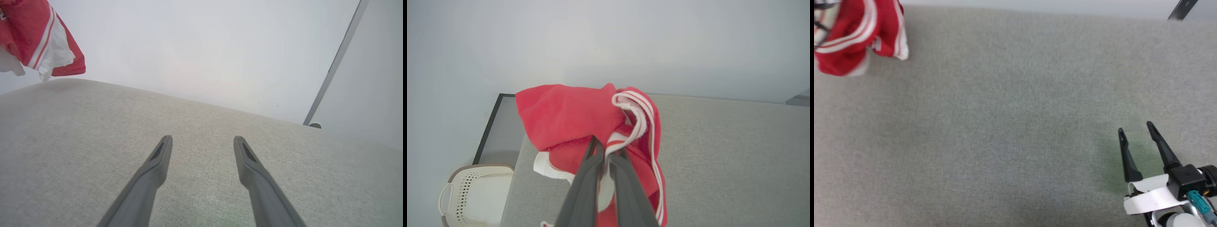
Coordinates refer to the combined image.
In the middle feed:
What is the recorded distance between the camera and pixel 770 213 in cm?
26.5

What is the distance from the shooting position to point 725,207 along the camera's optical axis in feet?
0.899

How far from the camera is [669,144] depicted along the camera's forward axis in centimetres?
32.4

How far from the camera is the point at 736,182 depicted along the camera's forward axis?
28.9 centimetres

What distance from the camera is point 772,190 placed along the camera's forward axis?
27.9 centimetres

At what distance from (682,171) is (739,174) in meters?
0.113

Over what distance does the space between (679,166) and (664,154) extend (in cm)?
3.7

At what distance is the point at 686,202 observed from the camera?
280 mm

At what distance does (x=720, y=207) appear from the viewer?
275 mm

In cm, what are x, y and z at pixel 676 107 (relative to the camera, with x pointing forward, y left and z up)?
(35.8, -15.9, 0.3)

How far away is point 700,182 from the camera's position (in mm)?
292

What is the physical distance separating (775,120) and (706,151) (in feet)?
0.651

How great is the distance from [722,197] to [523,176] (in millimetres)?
397

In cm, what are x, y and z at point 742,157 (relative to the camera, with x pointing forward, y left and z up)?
(30.7, -27.6, -10.0)
